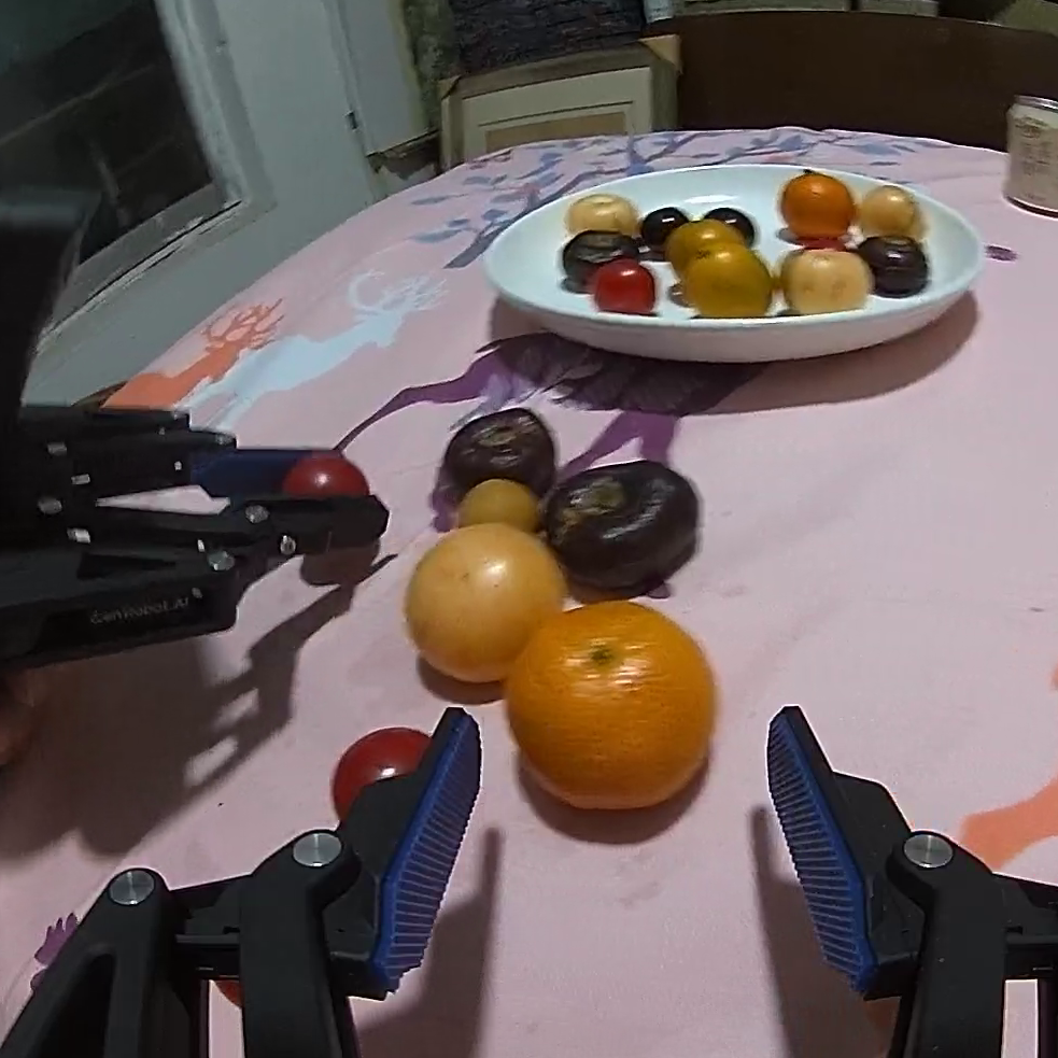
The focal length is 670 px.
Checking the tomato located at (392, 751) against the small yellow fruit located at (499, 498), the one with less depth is the tomato.
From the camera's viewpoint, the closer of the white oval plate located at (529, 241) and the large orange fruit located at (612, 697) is the large orange fruit.
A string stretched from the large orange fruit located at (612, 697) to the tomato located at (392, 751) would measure 5.4 cm.
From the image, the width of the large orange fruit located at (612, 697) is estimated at 4.4 cm.
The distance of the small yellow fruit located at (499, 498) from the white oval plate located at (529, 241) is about 22.2 cm.
